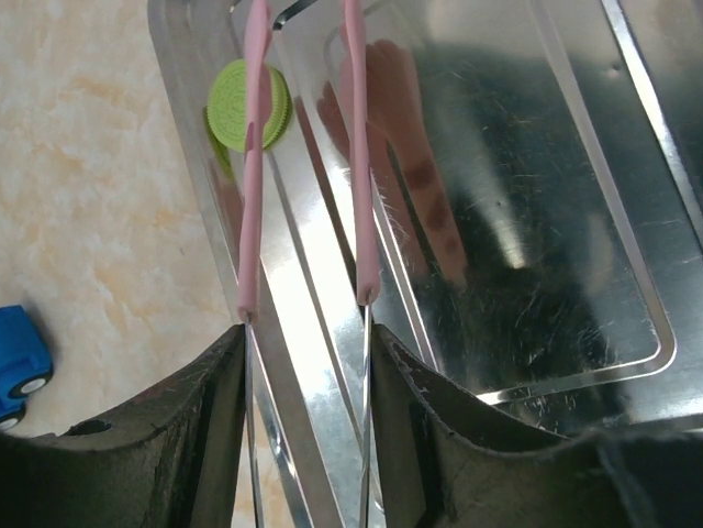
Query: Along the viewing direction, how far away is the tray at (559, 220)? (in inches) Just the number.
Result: 7.3
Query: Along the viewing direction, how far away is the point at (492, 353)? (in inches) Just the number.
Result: 7.7
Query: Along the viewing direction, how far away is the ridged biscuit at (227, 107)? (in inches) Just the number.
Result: 9.4
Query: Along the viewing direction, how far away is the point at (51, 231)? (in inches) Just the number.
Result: 12.1
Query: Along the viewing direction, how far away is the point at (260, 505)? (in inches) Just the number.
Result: 9.6
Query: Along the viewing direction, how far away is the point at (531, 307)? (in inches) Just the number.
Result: 7.5
